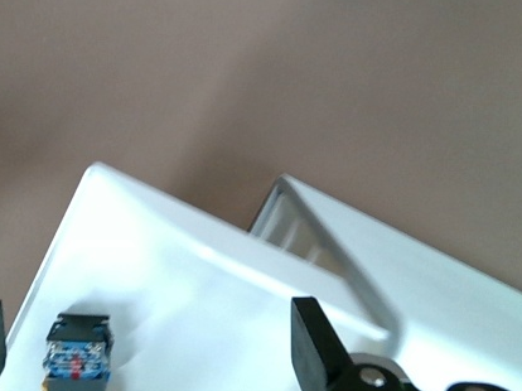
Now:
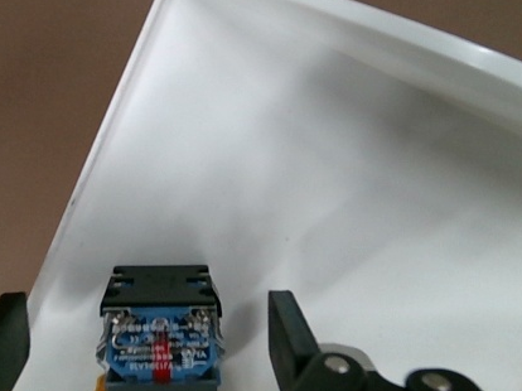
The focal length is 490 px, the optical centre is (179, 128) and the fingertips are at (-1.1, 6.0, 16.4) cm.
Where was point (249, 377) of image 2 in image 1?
[133, 377]
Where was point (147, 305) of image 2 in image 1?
[69, 340]
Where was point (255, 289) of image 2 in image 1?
[135, 330]
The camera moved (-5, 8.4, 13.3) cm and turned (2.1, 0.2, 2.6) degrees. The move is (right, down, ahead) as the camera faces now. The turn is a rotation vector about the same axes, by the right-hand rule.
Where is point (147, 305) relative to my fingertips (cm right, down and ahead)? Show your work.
In image 1: (69, 340)
Lens distortion: small
Without the rotation = (69, 340) rotated by (-2.1, -0.2, -2.6) degrees = (76, 367)
Disparity in x = 76 - 147 = -71 px
Pixels from centre = 76 - 179 = -103 px
Depth = (focal length * move right - pixels from centre * move ahead) / disparity = (490 * (-5) - (-103) * 13.3) / (-71) = (-2450 - (-1369.9)) / (-71) = -1080.1 / (-71) = 15.2 cm
Right of the camera = (x - centre x) * depth / focal length = (147 - 179) * 15.2 / 490 = -1.0 cm
Down from the camera = (y - centre y) * depth / focal length = (305 - 128) * 15.2 / 490 = 5.5 cm
From the fingertips = (right, down, depth) - fingertips = (-1.0, 5.5, 15.2) - (-1.1, 6.0, 16.4) = (0.1, -0.5, -1.2) cm
Is that point where the fingertips would close? yes
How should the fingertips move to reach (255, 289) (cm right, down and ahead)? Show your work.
In image 1: (135, 330)
Lens distortion: small
Without the rotation = (135, 330) rotated by (-2.1, -0.2, -2.6) degrees = (142, 353)
Disparity in x = 142 - 255 = -113 px
Pixels from centre = 142 - 179 = -37 px
Depth = (focal length * move right - pixels from centre * move ahead) / disparity = (490 * (-5) - (-37) * 13.3) / (-113) = (-2450 - (-492.1)) / (-113) = -1957.9 / (-113) = 17.3 cm
Right of the camera = (x - centre x) * depth / focal length = (255 - 179) * 17.3 / 490 = 2.7 cm
Down from the camera = (y - centre y) * depth / focal length = (289 - 128) * 17.3 / 490 = 5.7 cm
From the fingertips = (right, down, depth) - fingertips = (2.7, 5.7, 17.3) - (-1.1, 6.0, 16.4) = (3.8, -0.3, 0.9) cm
Is that point where the fingertips would close? maybe
